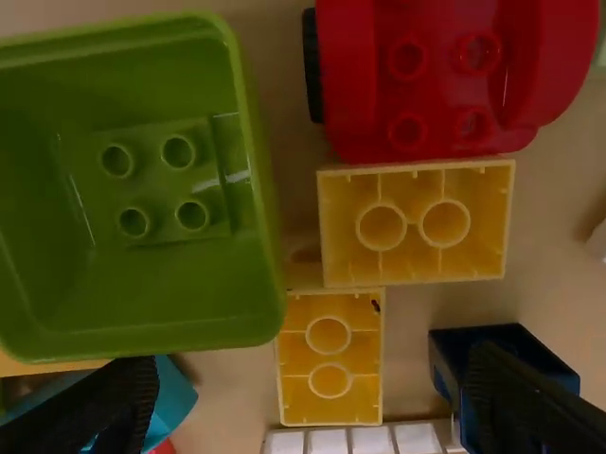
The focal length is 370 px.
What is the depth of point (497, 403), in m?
0.080
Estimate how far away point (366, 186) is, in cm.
9.4
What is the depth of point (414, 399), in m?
0.138
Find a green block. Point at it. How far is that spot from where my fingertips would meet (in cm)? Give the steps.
Where the fingertips would meet: at (313, 364), depth ≈ 9.5 cm
Green block: at (57, 237), depth ≈ 9.8 cm
Forward = object depth - fingertip depth = 9.8 - 9.5 = 0.3 cm
Right of the fingertips ≈ -6.8 cm
Down from the fingertips ≈ -3.3 cm
Straight-line distance = sqrt(forward^2 + right^2 + down^2) = sqrt(0.3^2 + (-6.8)^2 + (-3.3)^2) = 7.6 cm
